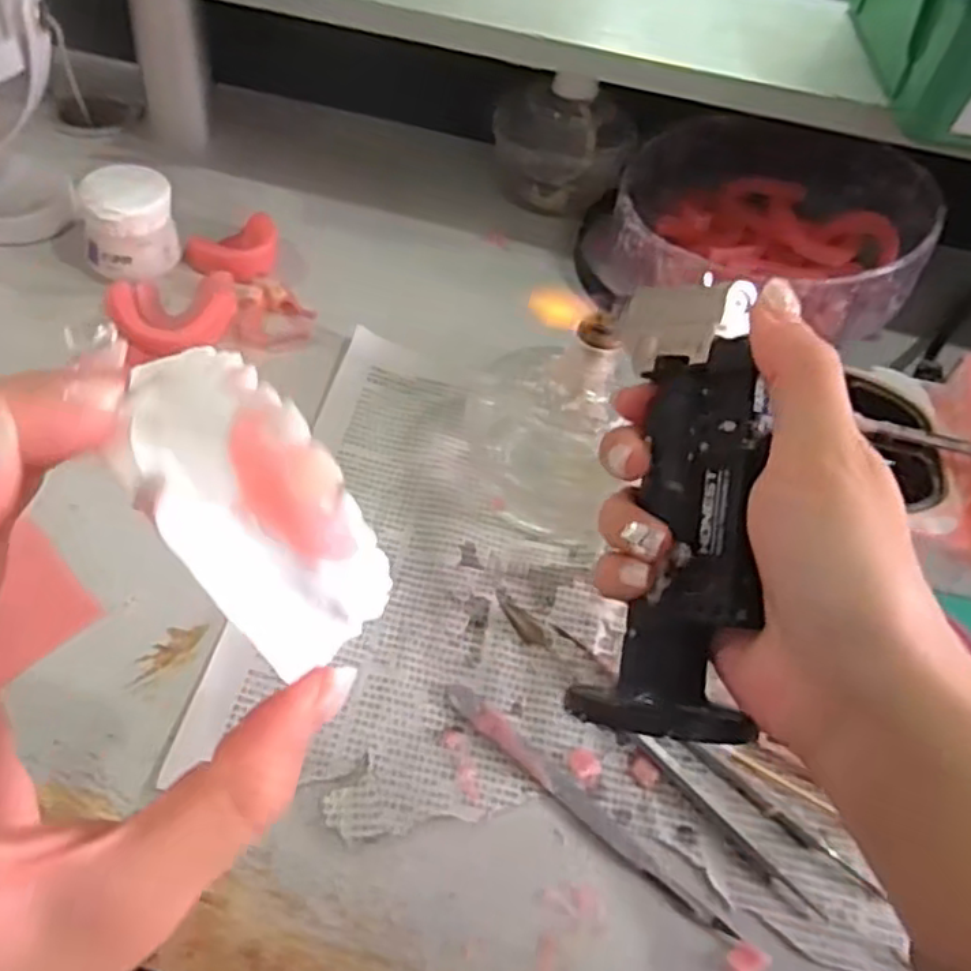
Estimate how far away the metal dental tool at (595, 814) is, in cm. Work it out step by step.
Opposite edges: (444, 691), (744, 937)
Real size across the view ≈ 15.1 cm
Size in the image = √((744 - 444)² + (937 - 691)²) = 388 px
Focal length ≈ 830 px
Depth = focal length · real size / size in the image = 830 · 15.1 / 388 = 32.3 cm
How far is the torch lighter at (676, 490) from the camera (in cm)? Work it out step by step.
Opposite edges: (685, 288), (661, 738)
Real size across the view ≈ 14.8 cm
Size in the image = √((685 - 661)² + (738 - 288)²) = 451 px
Depth = focal length · real size / size in the image = 830 · 14.8 / 451 = 27.2 cm
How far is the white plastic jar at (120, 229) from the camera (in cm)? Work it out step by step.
Opposite edges: (127, 163), (127, 280)
Real size across the view ≈ 6.8 cm
Size in the image = 280 - 163 = 117 px
Depth = focal length · real size / size in the image = 830 · 6.8 / 117 = 48.2 cm
